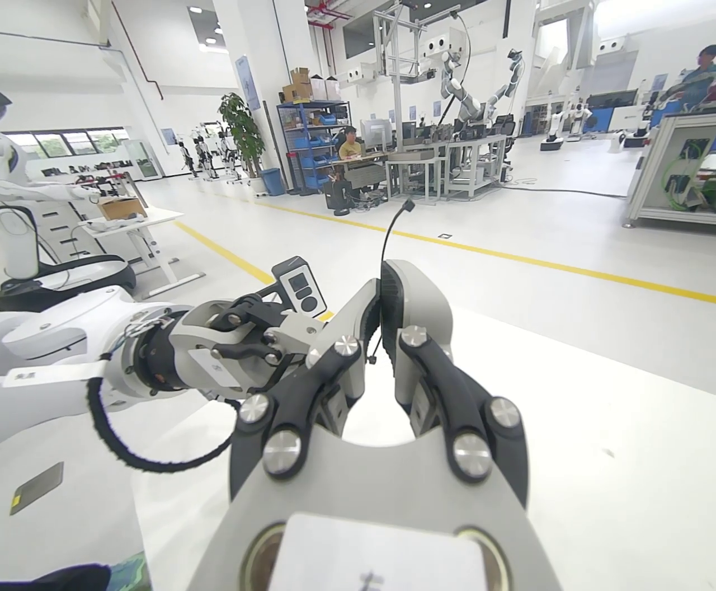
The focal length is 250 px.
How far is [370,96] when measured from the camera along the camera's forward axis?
563.0 cm

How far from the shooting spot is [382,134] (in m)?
4.004

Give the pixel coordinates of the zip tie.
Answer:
(386, 240)

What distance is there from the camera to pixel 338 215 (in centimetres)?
365.9

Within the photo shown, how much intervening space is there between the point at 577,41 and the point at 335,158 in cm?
506.3

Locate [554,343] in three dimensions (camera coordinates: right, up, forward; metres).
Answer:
(0.332, -0.128, 0.473)

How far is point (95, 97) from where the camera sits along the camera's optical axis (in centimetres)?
492.9

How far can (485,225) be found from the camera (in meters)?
2.804

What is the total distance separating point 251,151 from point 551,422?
19.350 feet

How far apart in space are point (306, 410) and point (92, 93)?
27.163 feet

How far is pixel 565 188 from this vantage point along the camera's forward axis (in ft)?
11.860

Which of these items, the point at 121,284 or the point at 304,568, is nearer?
the point at 304,568

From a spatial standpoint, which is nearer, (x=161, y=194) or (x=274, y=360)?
(x=274, y=360)

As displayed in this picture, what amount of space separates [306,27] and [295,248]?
4218mm

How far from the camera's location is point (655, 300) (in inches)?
59.76

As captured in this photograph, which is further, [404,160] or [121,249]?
[404,160]

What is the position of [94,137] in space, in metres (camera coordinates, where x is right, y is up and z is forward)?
(-5.793, 2.829, 5.059)

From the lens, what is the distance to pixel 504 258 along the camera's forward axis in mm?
2156
